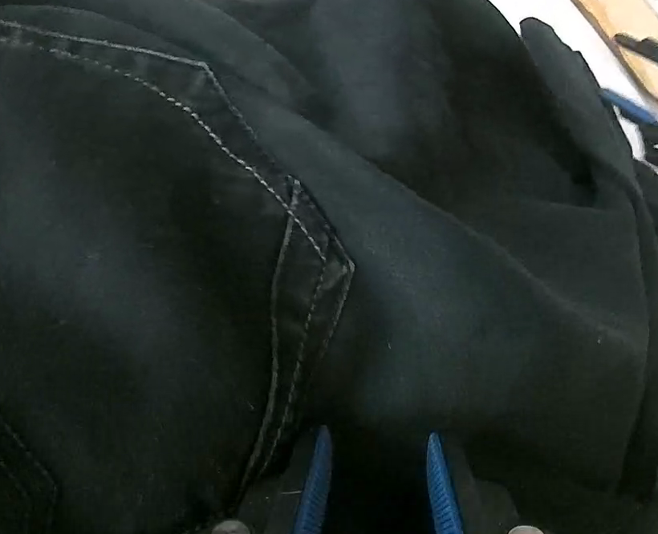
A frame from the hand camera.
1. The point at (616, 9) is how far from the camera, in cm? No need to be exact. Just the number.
65
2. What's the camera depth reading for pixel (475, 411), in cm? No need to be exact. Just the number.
12
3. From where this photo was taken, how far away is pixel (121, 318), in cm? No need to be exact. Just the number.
10
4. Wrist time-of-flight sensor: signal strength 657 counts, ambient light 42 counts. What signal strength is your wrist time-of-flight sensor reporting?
657 counts
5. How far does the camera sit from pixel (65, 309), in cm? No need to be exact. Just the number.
10
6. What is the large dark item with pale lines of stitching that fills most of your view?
Dark clothing, likely trousers
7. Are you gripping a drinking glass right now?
No, no glass is visible.
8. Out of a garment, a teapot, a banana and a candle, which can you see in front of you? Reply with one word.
Garment
